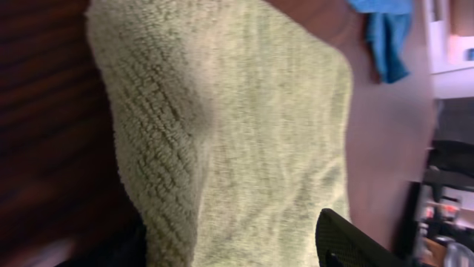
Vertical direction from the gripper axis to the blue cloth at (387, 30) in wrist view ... Up
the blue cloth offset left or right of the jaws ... Right by 20.5 cm
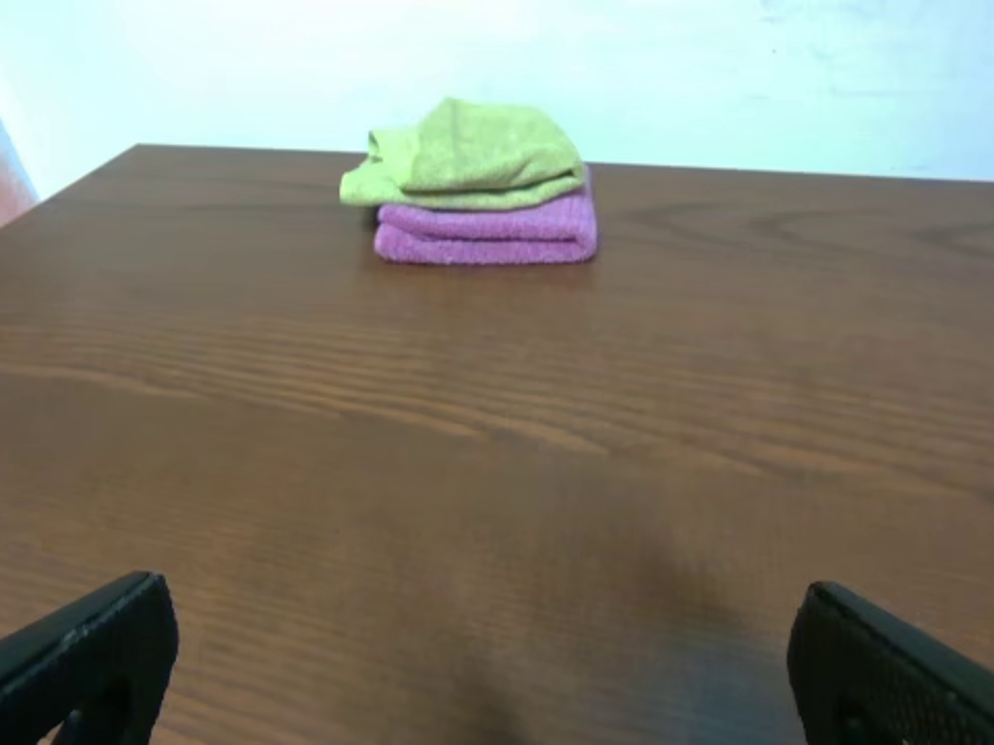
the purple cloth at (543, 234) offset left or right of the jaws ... Right by 4.4 cm
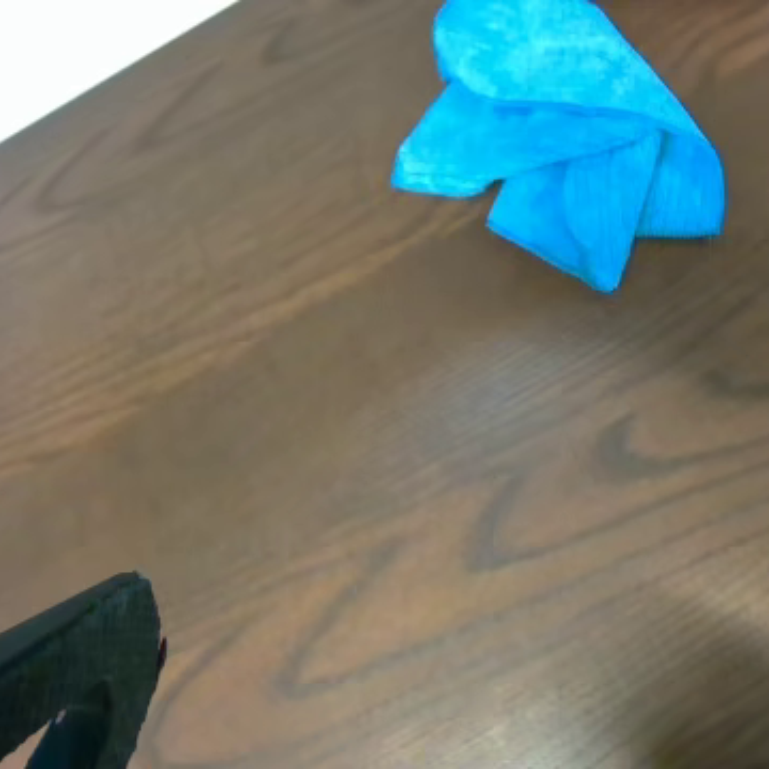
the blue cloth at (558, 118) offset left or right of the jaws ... Right by 4.5 cm
